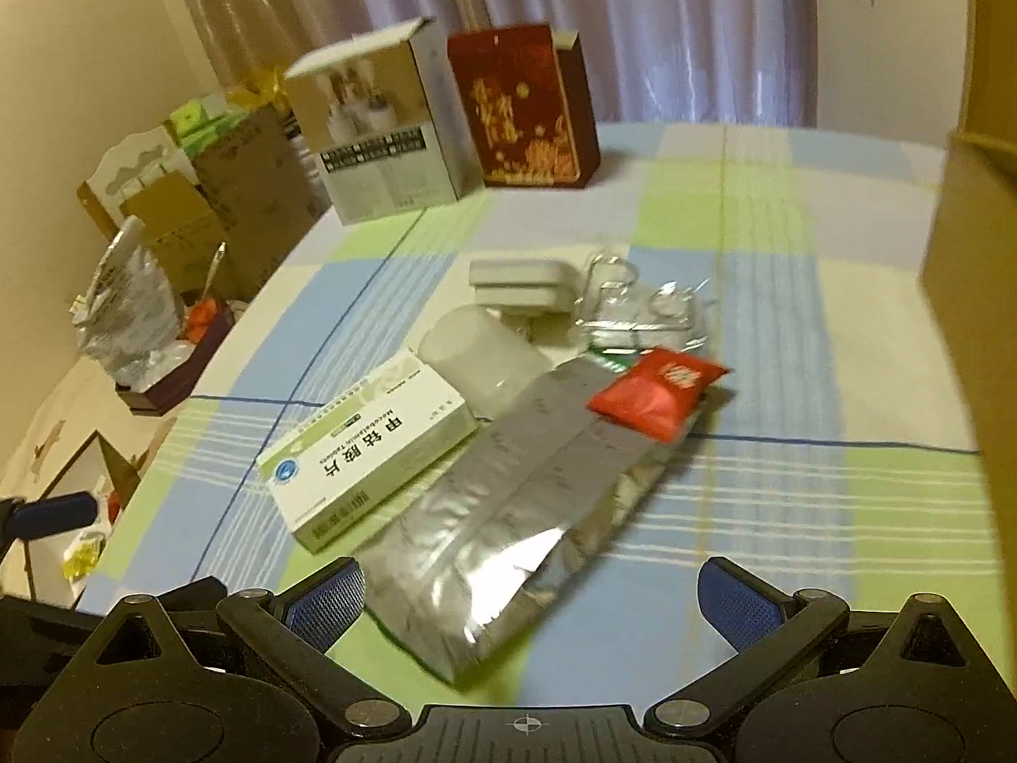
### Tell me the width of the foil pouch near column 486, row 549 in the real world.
The foil pouch near column 486, row 549: about 7.5 cm.

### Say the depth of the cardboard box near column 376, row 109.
Roughly 39.6 cm.

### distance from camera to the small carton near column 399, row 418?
The depth is 28.4 cm.

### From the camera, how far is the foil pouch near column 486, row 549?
Somewhere near 20.9 cm.

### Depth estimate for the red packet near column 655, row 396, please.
24.5 cm from the camera.

